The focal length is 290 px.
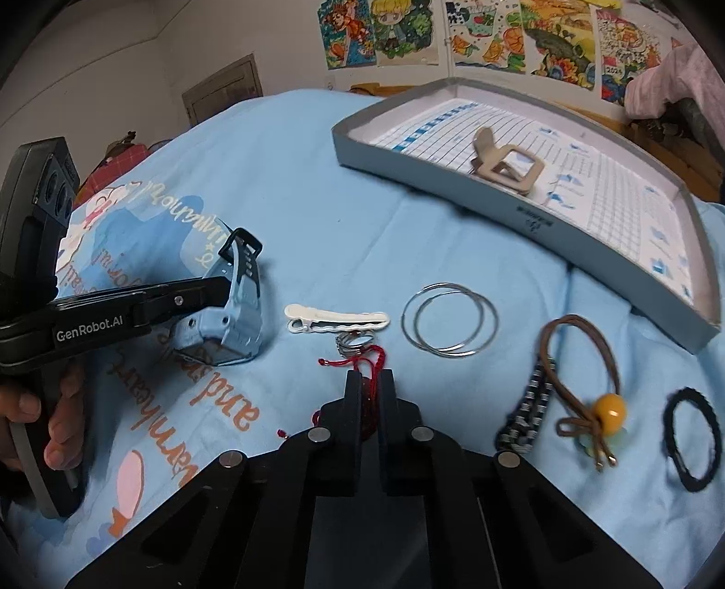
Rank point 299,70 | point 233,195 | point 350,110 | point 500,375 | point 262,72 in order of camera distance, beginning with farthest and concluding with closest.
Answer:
point 262,72
point 299,70
point 350,110
point 233,195
point 500,375

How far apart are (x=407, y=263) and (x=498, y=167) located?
97 mm

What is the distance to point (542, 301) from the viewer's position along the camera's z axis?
139mm

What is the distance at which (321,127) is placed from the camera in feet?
0.92

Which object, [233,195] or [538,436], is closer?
[538,436]

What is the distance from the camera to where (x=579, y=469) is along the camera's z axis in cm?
7.3

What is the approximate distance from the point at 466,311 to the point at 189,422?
0.521 feet

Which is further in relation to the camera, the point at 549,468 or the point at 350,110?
the point at 350,110

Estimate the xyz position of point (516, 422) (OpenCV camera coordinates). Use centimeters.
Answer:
(6.5, 5.3, 9.8)

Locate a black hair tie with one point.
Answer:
(693, 445)

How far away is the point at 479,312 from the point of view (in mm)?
144

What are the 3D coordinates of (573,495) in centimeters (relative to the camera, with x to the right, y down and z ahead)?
(8.3, 7.8, 6.6)

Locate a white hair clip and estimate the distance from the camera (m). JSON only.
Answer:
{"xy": [337, 320], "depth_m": 0.150}

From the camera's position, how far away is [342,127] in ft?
0.75

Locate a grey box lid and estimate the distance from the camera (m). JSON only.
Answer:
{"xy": [524, 216], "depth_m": 0.152}

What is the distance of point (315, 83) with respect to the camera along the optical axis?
41.35 inches

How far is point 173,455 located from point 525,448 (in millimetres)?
162

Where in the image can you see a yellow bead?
(610,410)

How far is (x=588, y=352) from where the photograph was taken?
112 mm

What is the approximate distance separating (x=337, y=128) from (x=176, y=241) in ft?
0.58

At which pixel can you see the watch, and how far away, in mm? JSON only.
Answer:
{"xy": [233, 313], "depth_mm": 129}

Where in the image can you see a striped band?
[524, 410]

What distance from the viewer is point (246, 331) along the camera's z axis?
0.437 ft
